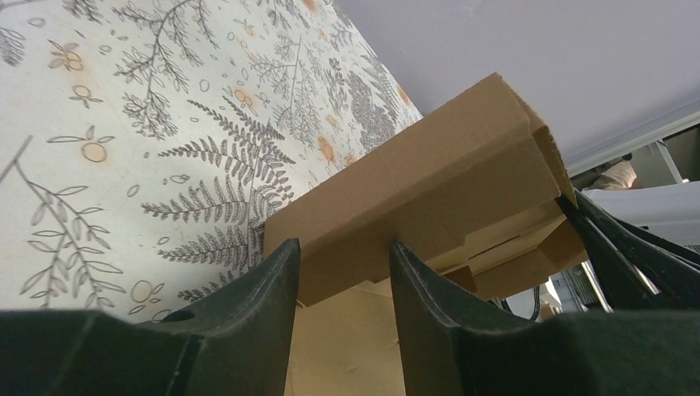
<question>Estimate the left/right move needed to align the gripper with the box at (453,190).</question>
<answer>Right by 40 mm.</answer>
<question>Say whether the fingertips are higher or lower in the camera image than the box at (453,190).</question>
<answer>Lower.</answer>
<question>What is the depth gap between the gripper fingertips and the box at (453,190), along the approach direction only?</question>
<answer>Approximately 6 mm.</answer>
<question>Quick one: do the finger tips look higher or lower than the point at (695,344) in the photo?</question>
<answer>Higher.</answer>
